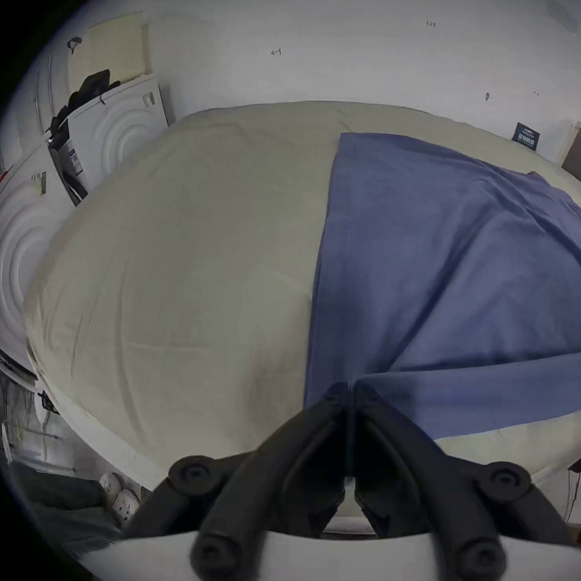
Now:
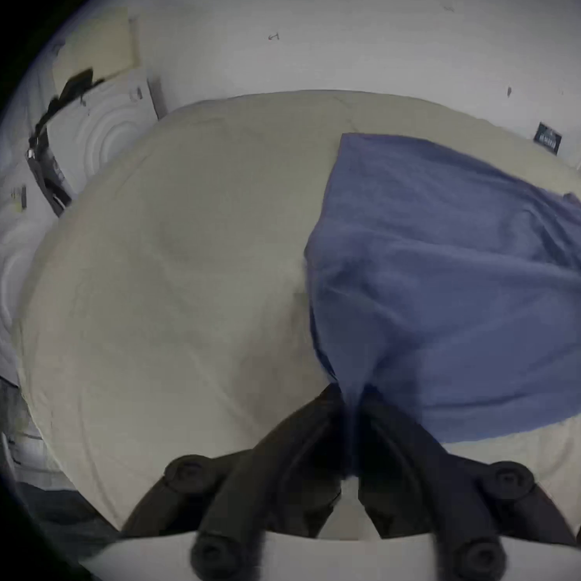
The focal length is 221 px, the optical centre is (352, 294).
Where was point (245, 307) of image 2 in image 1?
[281, 223]
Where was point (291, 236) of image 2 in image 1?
[310, 189]
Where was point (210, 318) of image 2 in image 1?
[256, 230]
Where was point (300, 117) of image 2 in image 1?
[306, 123]
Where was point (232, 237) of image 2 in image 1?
[269, 191]
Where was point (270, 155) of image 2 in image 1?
[288, 148]
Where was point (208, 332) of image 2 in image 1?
[255, 237]
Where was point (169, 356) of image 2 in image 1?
[222, 254]
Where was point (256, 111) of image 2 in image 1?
[267, 118]
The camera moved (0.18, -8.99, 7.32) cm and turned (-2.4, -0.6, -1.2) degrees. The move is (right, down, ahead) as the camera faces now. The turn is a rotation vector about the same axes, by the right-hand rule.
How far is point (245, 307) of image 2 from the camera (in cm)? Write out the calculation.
In image 1: (281, 223)
Lens distortion: too large to triangulate
Depth by eye ≈ 13.1 cm
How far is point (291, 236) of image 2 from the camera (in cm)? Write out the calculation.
In image 1: (310, 189)
Lens distortion: too large to triangulate
Depth by eye ≈ 16.1 cm
